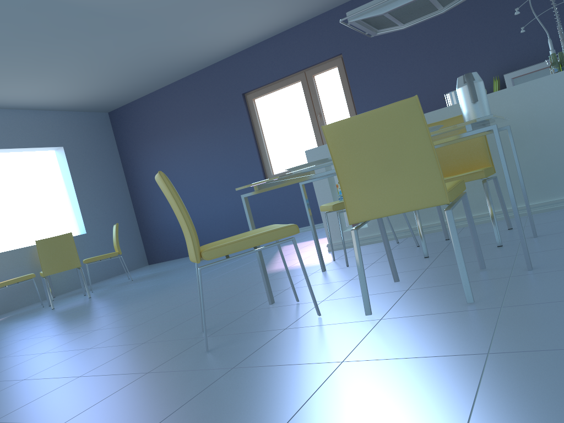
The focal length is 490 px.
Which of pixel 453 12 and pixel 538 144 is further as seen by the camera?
pixel 453 12

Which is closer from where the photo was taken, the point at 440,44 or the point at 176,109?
the point at 440,44

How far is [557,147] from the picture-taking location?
2.94 m

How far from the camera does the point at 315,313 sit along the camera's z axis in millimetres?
1983

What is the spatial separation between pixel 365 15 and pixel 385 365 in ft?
9.13

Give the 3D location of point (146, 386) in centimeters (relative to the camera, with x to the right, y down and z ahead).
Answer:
(-45, 58, 160)

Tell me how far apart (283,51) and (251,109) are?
87 cm

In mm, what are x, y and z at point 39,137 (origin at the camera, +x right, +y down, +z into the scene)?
(-3282, -1002, 6607)

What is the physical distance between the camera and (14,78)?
5352 millimetres

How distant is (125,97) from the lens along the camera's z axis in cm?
713

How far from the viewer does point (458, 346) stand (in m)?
1.26

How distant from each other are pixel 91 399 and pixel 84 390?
152mm

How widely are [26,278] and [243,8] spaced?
12.1 ft

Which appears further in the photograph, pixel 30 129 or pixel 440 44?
pixel 30 129

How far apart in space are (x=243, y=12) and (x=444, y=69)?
223 centimetres

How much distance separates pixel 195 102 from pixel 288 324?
5482mm

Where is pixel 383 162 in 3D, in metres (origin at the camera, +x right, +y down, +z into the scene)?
(0.35, -0.17, 1.67)

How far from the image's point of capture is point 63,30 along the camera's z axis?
14.8 feet

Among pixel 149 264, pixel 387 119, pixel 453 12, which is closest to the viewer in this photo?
pixel 387 119

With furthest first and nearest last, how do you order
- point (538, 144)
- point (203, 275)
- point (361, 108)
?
point (361, 108) > point (203, 275) > point (538, 144)

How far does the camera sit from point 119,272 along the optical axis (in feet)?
23.8

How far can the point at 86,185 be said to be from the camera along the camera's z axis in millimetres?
7100

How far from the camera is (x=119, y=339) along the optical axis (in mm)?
2488
